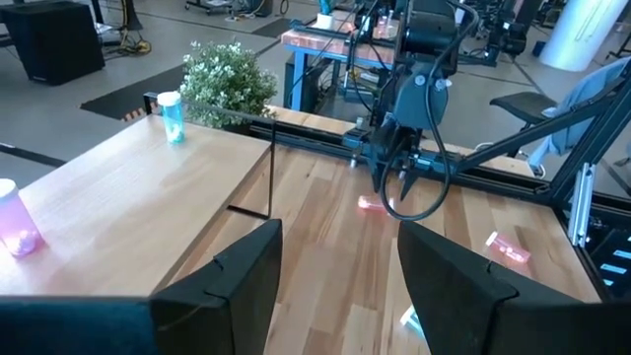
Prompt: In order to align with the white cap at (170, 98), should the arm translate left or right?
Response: left

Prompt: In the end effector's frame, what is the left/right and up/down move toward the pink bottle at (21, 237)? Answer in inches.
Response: 9.9 left / 3.0 down

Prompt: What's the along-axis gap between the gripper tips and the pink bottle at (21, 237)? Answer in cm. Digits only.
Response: 12.8

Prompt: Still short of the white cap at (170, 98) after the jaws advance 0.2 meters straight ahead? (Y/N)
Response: Y

